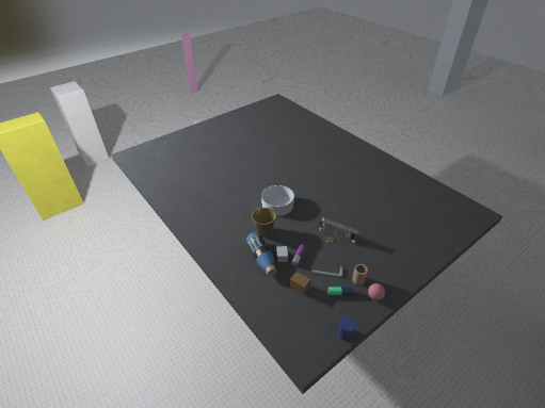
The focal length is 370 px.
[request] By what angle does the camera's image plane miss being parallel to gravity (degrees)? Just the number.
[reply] 42
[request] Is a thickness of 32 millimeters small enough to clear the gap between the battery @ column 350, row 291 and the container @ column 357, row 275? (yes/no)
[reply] no
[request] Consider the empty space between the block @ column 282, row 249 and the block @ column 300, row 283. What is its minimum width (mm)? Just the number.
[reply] 68
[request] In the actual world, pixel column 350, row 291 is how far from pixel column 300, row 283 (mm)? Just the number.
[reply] 135
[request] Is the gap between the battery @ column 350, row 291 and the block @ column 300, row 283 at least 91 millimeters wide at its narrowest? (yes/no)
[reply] no
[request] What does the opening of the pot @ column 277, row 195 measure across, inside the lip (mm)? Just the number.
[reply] 106
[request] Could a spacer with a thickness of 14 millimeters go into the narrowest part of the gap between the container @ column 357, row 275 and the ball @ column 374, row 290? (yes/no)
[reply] yes
